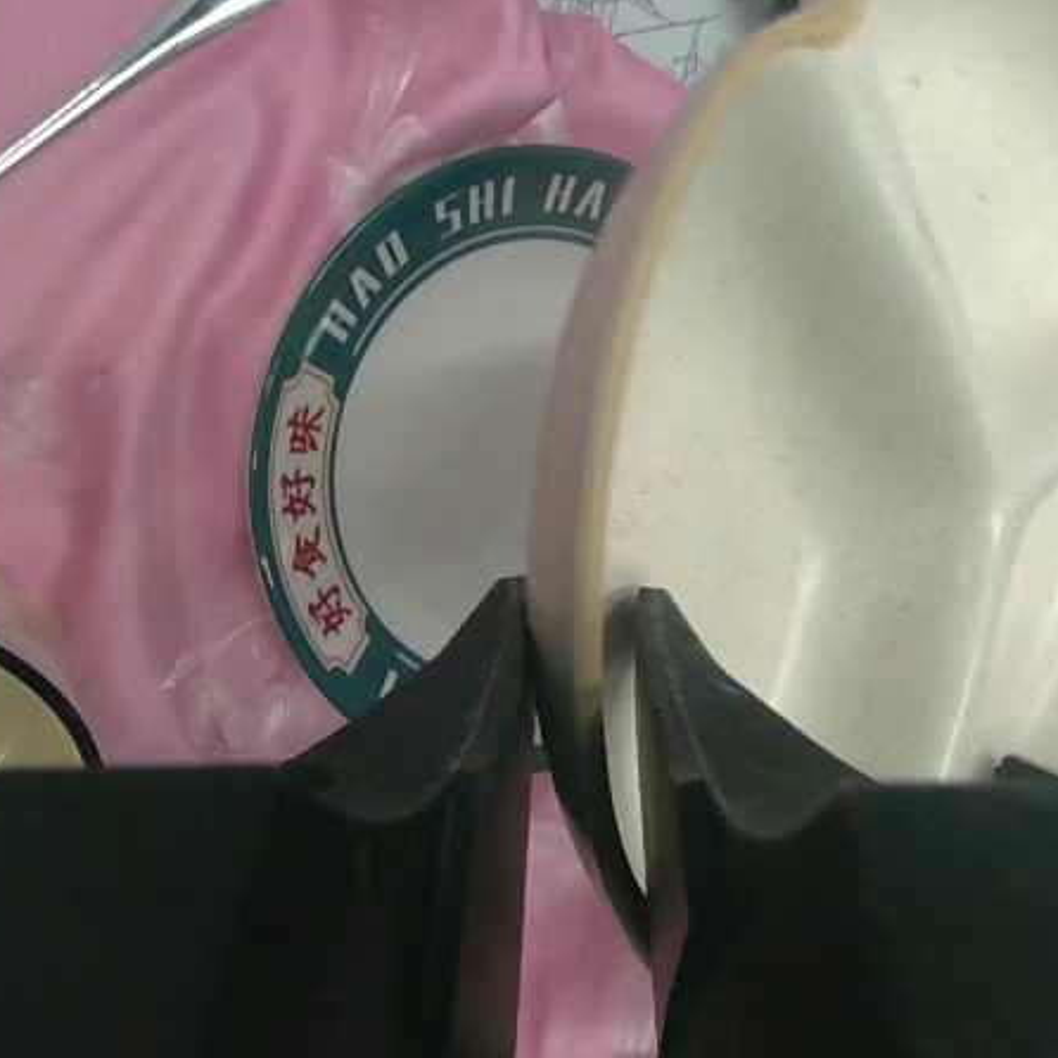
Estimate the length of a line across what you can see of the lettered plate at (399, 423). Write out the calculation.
Actual span ≈ 16.0 cm
Edges: (334, 704), (477, 155)
Span in pixels = √((477 − 334)² + (704 − 155)²) = 567 px
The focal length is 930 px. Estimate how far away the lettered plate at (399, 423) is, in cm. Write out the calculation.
Depth = focal length × actual span / span in pixels = 930 × 16.0 / 567 = 26.2 cm
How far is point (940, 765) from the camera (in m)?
0.18
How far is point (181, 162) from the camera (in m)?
0.24
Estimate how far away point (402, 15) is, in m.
0.25
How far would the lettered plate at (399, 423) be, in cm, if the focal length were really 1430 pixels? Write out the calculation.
Depth = focal length × actual span / span in pixels = 1430 × 16.0 / 567 = 40.4 cm
